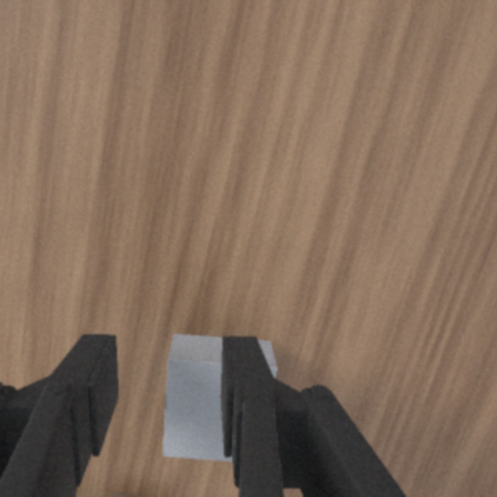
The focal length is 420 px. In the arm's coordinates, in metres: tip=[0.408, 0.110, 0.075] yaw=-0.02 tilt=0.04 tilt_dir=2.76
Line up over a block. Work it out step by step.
Block: at (196, 396)
Going straight down, the gripper lands at: (179, 325)
Error right in the picture: about 0.008 m
Error up in the picture: about -0.018 m
Picture right, in the arm's axes = (cos(yaw), sin(yaw)) = (cos(-0.02), sin(-0.02)) = (1.000, -0.020)
Picture up, in the arm's axes = (-sin(yaw), cos(yaw)) = (0.020, 1.000)
Move = error right * picture right + error up * picture up = 0.008 * (1.000, -0.020) + (-0.018) * (0.020, 1.000) = (0.008, -0.018) m
Goal = tip + move = (0.408, 0.110) + (0.008, -0.018) = (0.416, 0.092) m
Distance to move = sqrt(0.008^2 + (-0.018)^2) = 0.01970 m
Lined up to begin with (within 0.02 m)? 0.01970 < 0.02, so yes
